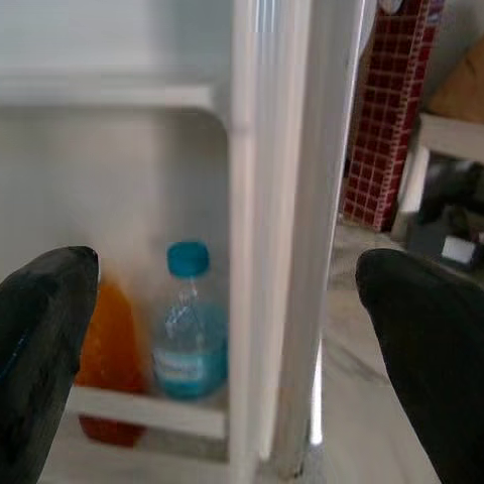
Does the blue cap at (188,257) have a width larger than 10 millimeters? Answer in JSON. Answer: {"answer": true}
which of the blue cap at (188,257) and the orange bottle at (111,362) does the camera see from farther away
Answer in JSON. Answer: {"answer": "orange bottle"}
